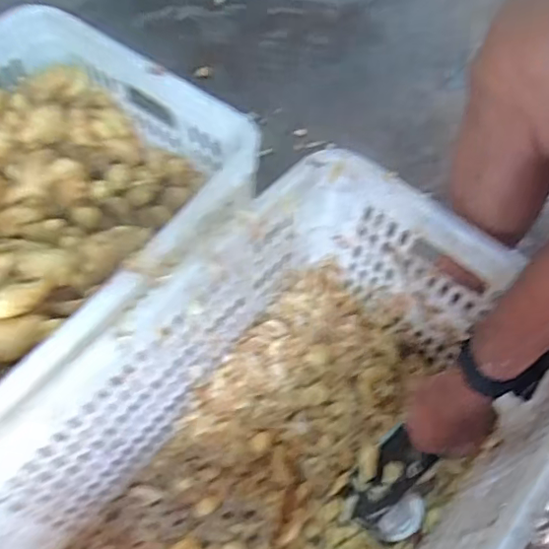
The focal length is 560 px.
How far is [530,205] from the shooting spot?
0.531 meters

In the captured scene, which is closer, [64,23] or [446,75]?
[64,23]

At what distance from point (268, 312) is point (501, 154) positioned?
344mm

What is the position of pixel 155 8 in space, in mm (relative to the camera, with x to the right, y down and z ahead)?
(-234, -529, 1186)

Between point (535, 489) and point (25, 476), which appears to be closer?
point (535, 489)

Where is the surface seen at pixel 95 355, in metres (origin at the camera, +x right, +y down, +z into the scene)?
(-0.148, 0.070, 0.472)

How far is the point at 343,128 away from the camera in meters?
1.007

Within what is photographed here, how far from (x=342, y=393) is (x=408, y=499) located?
0.152m

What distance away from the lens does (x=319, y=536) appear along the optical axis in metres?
0.635

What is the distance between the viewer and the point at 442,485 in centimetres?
66.5

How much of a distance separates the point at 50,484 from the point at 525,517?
41.7 cm

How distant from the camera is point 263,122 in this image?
100.2cm

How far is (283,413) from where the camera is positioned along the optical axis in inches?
27.69

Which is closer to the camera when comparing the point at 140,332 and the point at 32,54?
the point at 140,332

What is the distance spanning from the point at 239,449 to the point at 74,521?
200 mm

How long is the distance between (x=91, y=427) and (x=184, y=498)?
195 millimetres

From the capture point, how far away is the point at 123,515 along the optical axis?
2.157 ft

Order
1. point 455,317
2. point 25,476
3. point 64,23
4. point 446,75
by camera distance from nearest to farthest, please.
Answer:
point 25,476, point 455,317, point 64,23, point 446,75

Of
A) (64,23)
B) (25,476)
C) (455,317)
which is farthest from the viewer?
(64,23)

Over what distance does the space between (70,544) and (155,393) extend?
21.4cm

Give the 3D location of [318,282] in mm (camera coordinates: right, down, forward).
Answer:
(62, 14, 743)

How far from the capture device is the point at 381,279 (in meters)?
0.683

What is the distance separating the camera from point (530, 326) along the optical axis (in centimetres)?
44.8
